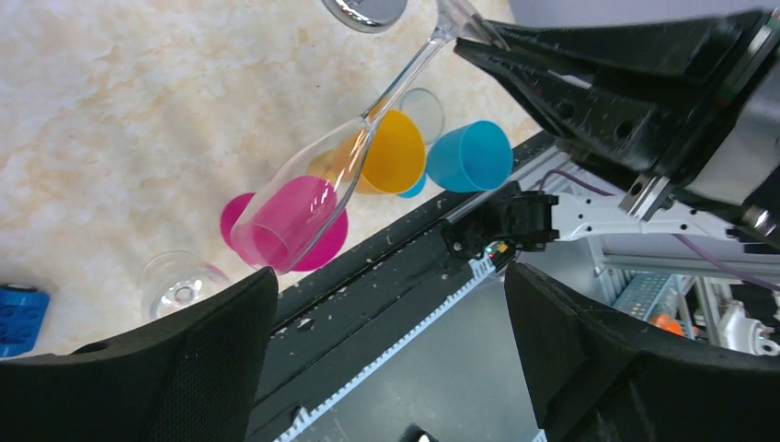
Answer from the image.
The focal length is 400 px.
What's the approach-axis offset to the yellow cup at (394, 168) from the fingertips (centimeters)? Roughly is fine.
23 centimeters.
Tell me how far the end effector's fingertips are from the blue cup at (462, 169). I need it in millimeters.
306 millimeters.
